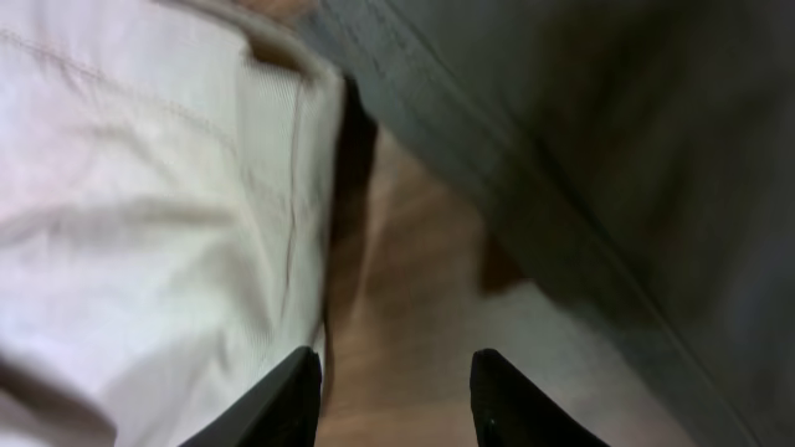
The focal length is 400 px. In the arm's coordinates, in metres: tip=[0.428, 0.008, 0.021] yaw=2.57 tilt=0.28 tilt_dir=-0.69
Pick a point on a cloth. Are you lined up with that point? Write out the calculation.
Cloth: pixel (169, 111)
Where the gripper would land: (419, 307)
Gap right in the picture ≈ -0.077 m
Gap up in the picture ≈ 0.053 m
Picture right, in the arm's axes = (cos(yaw), sin(yaw)) = (cos(2.57), sin(2.57)) = (-0.841, 0.541)
Picture up, in the arm's axes = (-sin(yaw), cos(yaw)) = (-0.541, -0.841)
Move = gap right · picture right + gap up · picture up = -0.077 · (-0.841, 0.541) + 0.053 · (-0.541, -0.841) = (0.036, -0.086) m
Goal = tip + move = (0.428, 0.008) + (0.036, -0.086) = (0.464, -0.078) m
Length of the move = √(0.036² + (-0.086)²) = 0.093 m
Lined up (within 0.02 m)? 0.093 ≥ 0.02, so no
